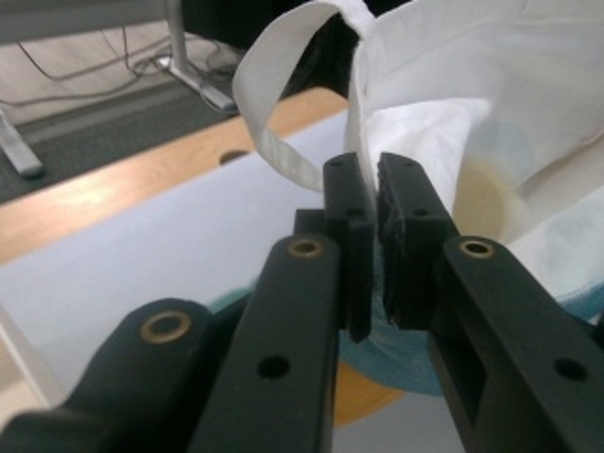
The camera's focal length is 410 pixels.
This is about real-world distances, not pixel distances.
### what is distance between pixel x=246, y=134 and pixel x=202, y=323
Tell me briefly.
That's roughly 549 mm.

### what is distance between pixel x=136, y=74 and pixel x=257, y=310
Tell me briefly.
That's roughly 2108 mm.

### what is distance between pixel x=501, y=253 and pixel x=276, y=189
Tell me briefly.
That's roughly 416 mm.

